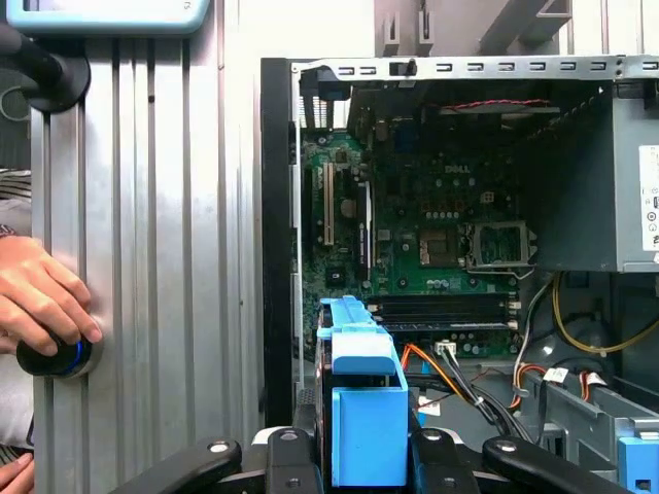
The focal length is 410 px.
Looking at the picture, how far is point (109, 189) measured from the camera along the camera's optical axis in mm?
463

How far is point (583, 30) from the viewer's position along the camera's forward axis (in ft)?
1.523

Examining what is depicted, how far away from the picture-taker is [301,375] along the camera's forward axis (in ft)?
0.938

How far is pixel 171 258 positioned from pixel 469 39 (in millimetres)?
417

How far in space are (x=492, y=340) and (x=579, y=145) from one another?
0.212 metres

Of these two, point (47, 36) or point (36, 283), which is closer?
point (36, 283)

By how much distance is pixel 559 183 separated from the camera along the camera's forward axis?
1.221 ft

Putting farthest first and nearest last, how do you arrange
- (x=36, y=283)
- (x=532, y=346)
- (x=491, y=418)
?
(x=532, y=346)
(x=36, y=283)
(x=491, y=418)

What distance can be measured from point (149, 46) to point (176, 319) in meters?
0.316

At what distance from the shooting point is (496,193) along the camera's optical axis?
0.439 metres

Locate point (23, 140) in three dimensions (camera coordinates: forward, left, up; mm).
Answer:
(1365, 1027, 376)

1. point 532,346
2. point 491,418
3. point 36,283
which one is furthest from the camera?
point 532,346

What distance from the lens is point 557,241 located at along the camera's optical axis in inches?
14.83

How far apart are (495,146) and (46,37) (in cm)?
51.2

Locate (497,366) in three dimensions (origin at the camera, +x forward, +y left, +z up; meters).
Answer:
(0.443, -0.186, -0.126)

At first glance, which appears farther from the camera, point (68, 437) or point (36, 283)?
point (68, 437)

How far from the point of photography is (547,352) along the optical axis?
0.447 meters

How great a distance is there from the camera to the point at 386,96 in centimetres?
33.5

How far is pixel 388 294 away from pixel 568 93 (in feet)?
0.791

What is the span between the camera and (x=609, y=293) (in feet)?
1.469

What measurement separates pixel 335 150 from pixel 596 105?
239mm

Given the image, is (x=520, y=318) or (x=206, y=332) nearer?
(x=520, y=318)

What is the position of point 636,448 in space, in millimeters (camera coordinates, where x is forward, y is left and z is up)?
(283, -217, -138)
